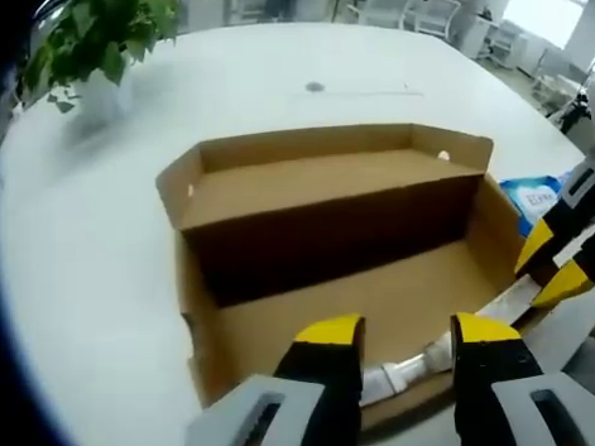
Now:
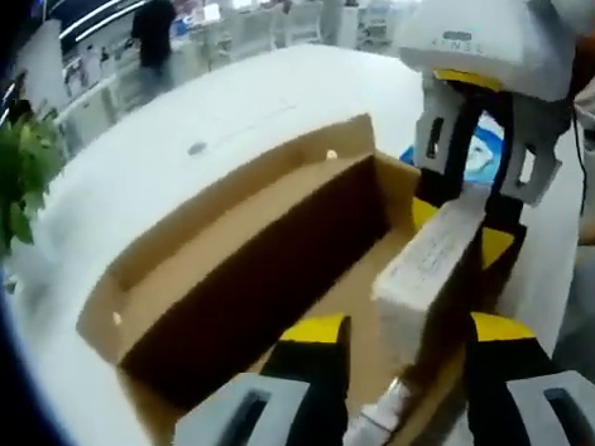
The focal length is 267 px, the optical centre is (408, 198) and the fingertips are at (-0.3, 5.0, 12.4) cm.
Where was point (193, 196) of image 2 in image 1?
[299, 129]
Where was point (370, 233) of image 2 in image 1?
[444, 235]
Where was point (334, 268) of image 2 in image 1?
[396, 251]
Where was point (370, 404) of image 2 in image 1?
[392, 363]
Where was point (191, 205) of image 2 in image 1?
[294, 135]
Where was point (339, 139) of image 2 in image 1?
[458, 147]
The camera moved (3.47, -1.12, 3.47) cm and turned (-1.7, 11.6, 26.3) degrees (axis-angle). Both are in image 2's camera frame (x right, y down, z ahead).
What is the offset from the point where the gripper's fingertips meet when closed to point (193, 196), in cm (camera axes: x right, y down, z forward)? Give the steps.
In image 1: (299, 129)
Lens distortion: too large to triangulate
Depth ≈ 23.0 cm
Right of the camera ≈ -24.4 cm
Down from the camera ≈ -0.2 cm
From the fingertips = (right, down, depth) - fingertips = (-24.4, -0.2, 23.0) - (-0.3, 5.0, 12.4) = (-24.1, -5.2, 10.6) cm
If I closed now, would that point be between the fingertips? no
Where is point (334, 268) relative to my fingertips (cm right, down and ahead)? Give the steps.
In image 1: (396, 251)
Lens distortion: too large to triangulate
Depth ≈ 24.0 cm
Right of the camera ≈ -7.1 cm
Down from the camera ≈ 6.7 cm
From the fingertips = (right, down, depth) - fingertips = (-7.1, 6.7, 24.0) - (-0.3, 5.0, 12.4) = (-6.8, 1.7, 11.6) cm
If I closed now, would that point be between the fingertips? no
